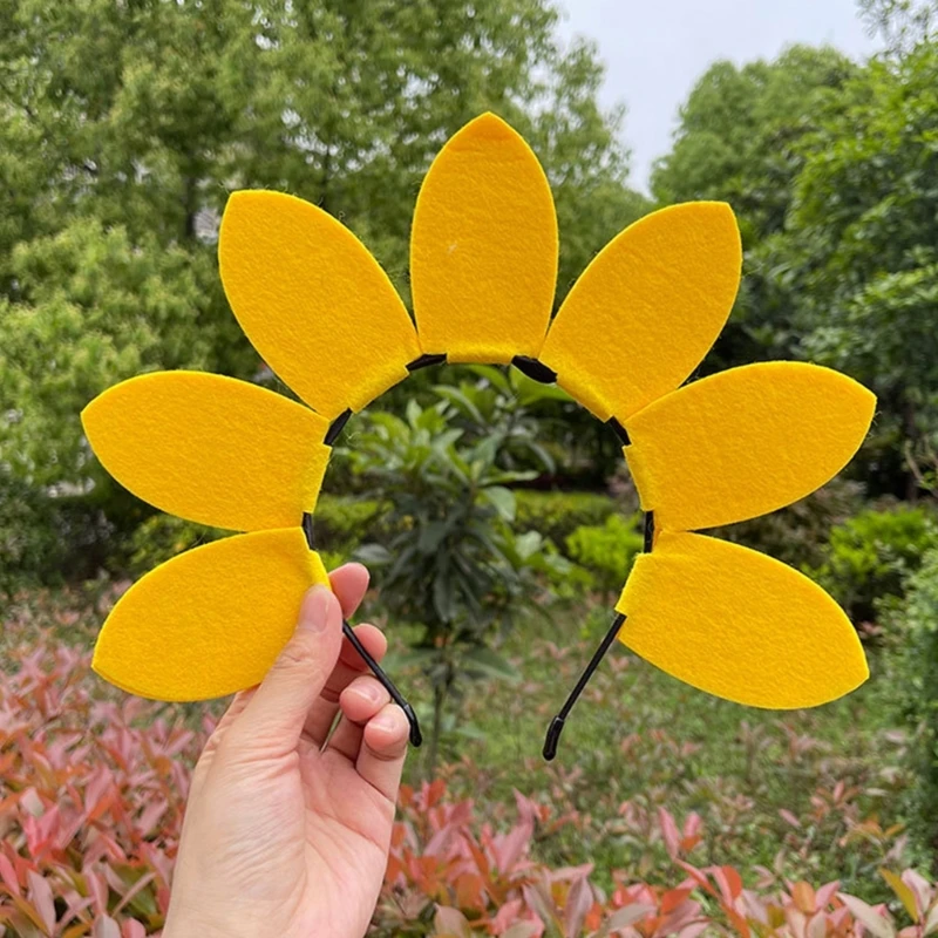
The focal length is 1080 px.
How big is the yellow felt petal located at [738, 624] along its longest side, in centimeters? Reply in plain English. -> A ruler laid along the yellow felt petal located at [738, 624] would read about 9.7cm.
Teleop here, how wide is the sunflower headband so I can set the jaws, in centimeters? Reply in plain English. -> From the image, the width of the sunflower headband is estimated at 29.3cm.
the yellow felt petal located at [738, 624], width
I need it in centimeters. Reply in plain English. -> For the yellow felt petal located at [738, 624], the width is 5.5cm.
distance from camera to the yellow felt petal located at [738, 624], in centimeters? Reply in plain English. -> The distance from the camera to the yellow felt petal located at [738, 624] is 40.9cm.
